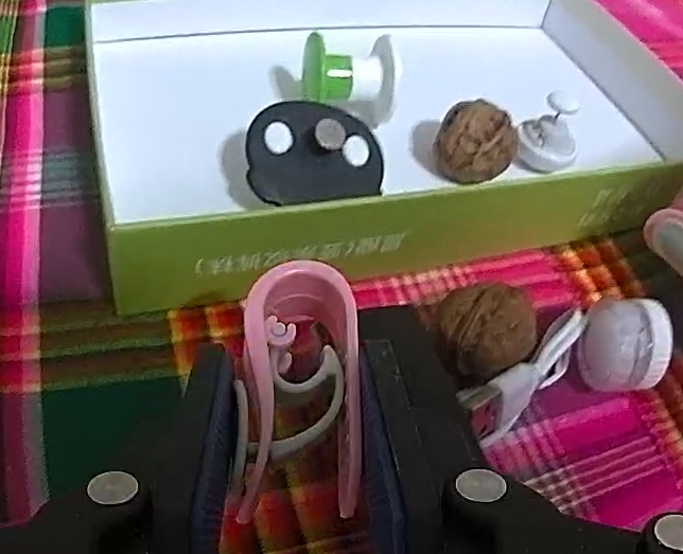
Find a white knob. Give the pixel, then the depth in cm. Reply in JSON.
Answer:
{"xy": [548, 141], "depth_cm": 23.6}

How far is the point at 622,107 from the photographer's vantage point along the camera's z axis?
290 mm

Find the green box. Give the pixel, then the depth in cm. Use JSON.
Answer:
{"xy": [400, 231], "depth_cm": 18.2}

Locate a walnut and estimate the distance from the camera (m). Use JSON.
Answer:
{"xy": [476, 138], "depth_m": 0.216}

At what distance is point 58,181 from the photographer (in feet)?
0.662

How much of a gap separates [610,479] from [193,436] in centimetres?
12.7

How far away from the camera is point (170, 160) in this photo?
215 millimetres

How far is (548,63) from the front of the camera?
12.07 inches

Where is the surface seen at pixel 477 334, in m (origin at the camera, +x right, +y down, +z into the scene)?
(0.035, 0.015, 0.167)

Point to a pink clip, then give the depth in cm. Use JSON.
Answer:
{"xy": [287, 313], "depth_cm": 12.7}

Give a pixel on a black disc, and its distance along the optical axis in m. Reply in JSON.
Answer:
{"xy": [310, 152], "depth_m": 0.201}

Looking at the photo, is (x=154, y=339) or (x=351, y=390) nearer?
(x=351, y=390)

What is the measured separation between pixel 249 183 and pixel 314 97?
4.9 centimetres

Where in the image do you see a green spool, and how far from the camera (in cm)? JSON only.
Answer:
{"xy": [347, 69], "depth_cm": 22.6}

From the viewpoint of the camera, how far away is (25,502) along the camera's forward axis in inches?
5.36

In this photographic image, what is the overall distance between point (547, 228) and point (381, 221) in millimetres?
67

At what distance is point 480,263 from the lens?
8.28 inches

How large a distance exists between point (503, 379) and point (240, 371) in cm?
7.6

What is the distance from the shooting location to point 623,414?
0.600 feet

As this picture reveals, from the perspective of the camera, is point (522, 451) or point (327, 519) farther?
point (522, 451)

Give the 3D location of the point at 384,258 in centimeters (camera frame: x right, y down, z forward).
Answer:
(1.3, -0.5, 19.1)

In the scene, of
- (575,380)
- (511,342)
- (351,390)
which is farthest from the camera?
(575,380)

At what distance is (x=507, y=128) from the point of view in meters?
0.222
